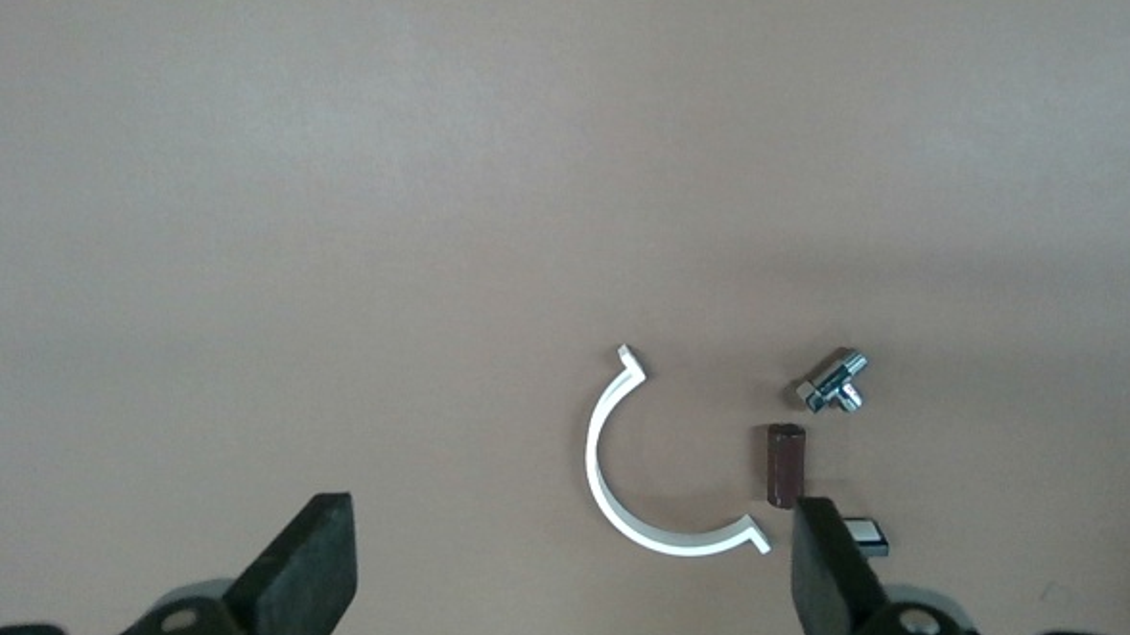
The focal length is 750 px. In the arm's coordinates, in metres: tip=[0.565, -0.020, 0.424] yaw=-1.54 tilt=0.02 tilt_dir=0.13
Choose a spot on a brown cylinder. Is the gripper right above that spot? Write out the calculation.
Brown cylinder: at (787, 440)
Spot straight below the gripper: (609, 300)
Error right in the image: about 0.138 m
Error up in the image: about -0.109 m
Image right, in the arm's axes = (cos(yaw), sin(yaw)) = (cos(-1.54), sin(-1.54)) = (0.031, -1.000)
Image up, in the arm's axes = (-sin(yaw), cos(yaw)) = (1.000, 0.031)
Move = error right * image right + error up * image up = 0.138 * (0.031, -1.000) + (-0.109) * (1.000, 0.031) = (-0.105, -0.141) m
New position = tip + move = (0.565, -0.020) + (-0.105, -0.141) = (0.460, -0.161) m
Length of the move = sqrt((-0.105)^2 + (-0.141)^2) = 0.176 m
Lined up (within 0.02 m)? 0.176 >= 0.02, so no
